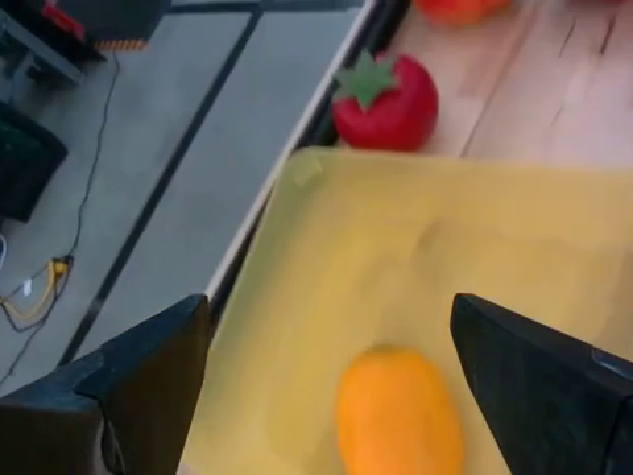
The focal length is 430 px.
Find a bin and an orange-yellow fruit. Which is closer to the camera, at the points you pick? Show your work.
Bin: pixel (551, 251), depth ~ 23.2 cm
Orange-yellow fruit: pixel (401, 409), depth ~ 19.3 cm
Comparison: 19.3 < 23.2
Answer: orange-yellow fruit
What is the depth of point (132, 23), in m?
2.45
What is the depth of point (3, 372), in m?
1.88
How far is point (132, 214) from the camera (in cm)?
182.2
